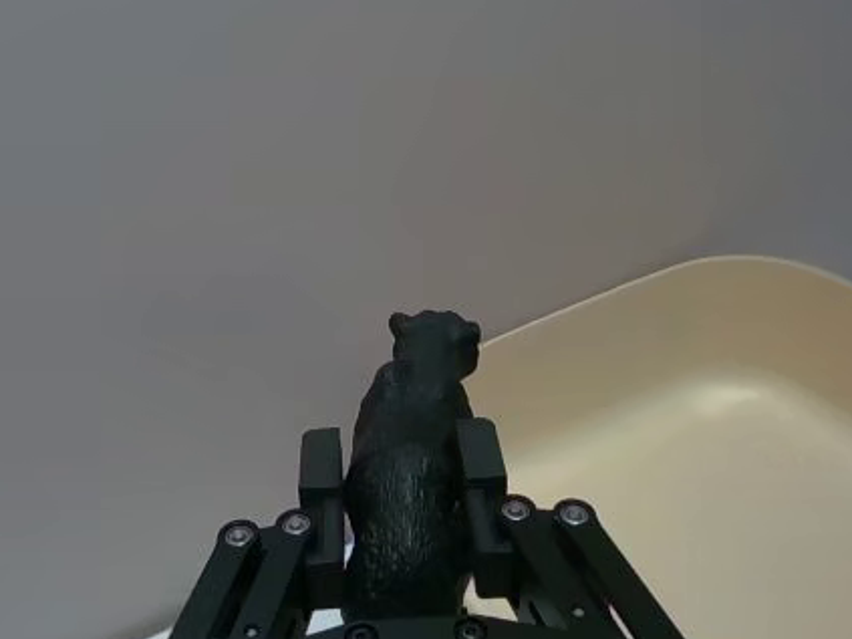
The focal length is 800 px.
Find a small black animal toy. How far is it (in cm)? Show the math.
Location: (411, 458)
Endpoints: (352, 463), (460, 468)
Size in pixels = sqrt((460 - 352)^2 + (468 - 463)^2) = 108 px
True size ≈ 2.2 cm
Depth = focal length * true size / size in pixels = 800 * 2.2 / 108 = 16.3 cm
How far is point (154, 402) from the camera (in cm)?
29.8
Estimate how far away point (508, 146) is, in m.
0.315
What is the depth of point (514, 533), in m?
0.147
